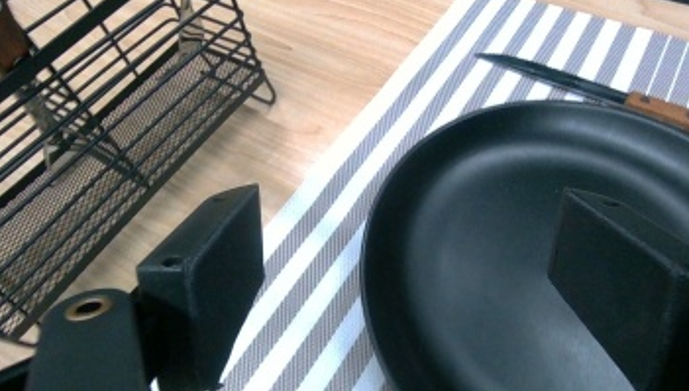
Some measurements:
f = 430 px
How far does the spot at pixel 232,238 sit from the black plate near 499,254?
Approx. 176 mm.
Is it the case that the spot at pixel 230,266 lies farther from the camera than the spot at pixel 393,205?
No.
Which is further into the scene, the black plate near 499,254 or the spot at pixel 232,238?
The black plate near 499,254.
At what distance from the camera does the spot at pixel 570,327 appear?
Approx. 200 mm.
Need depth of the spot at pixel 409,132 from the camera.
Approx. 285 mm.
